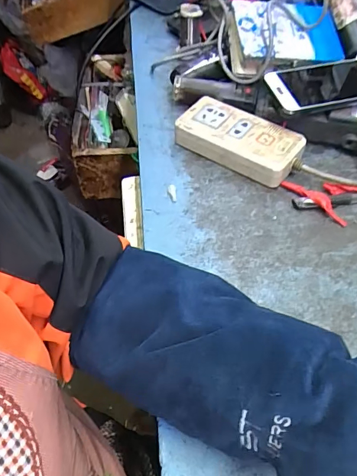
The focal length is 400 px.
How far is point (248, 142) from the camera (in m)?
0.468
